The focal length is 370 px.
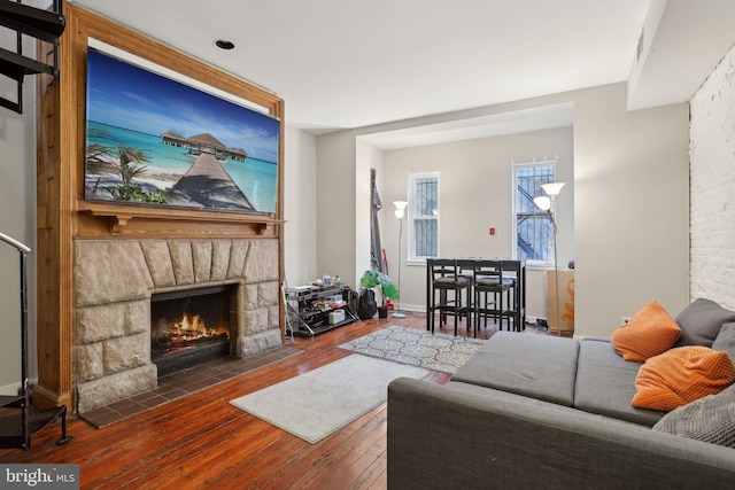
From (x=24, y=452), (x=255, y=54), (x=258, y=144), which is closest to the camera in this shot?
(x=24, y=452)

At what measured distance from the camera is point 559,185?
14.3ft

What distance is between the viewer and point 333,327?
4.93 meters

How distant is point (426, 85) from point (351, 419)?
3.31 metres

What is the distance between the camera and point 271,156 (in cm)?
407

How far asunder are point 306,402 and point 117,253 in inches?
71.4

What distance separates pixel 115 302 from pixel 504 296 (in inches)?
193

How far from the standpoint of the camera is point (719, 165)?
9.32 feet

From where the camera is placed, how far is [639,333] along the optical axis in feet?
7.70

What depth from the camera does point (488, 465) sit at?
1212 mm

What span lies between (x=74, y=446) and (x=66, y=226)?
140cm

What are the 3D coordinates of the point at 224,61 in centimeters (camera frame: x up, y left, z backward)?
(170, 133, -343)

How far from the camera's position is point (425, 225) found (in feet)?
21.0

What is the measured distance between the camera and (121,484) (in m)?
1.83

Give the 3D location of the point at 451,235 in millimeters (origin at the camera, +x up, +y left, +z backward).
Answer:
(151, -1384, -6062)

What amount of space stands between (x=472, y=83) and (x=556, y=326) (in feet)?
10.3

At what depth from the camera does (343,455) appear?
2090mm

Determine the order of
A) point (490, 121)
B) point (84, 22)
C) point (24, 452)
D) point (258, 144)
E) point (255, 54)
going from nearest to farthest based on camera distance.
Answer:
point (24, 452) → point (84, 22) → point (255, 54) → point (258, 144) → point (490, 121)

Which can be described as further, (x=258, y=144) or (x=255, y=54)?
(x=258, y=144)

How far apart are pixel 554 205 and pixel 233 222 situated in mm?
4223

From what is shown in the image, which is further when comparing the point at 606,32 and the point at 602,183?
the point at 602,183

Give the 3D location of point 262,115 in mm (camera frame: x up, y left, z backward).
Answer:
(1376, 1114, -3920)
